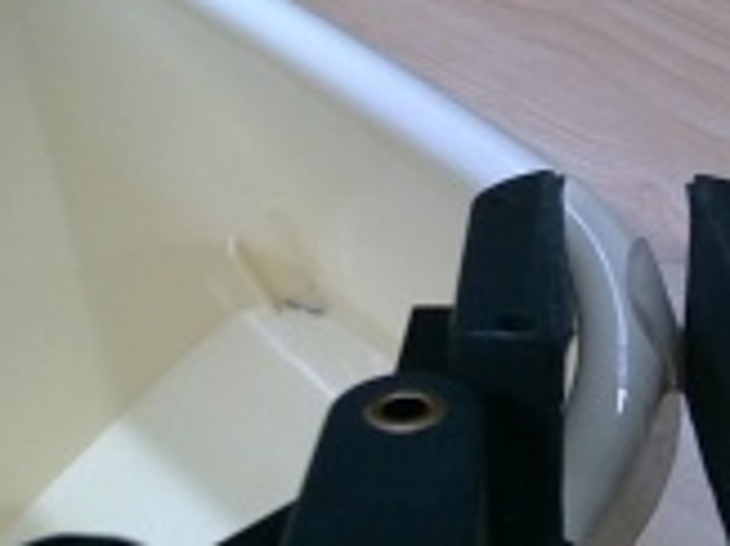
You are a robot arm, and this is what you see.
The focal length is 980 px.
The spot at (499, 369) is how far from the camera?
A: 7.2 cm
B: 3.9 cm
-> A
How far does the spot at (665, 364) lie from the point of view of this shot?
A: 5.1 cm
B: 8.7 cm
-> B
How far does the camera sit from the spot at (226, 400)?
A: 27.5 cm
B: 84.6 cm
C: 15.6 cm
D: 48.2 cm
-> A
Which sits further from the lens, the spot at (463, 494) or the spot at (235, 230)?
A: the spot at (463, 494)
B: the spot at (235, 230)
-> B
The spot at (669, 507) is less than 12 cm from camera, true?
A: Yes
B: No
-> B
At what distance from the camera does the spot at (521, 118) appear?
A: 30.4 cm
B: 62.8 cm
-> A
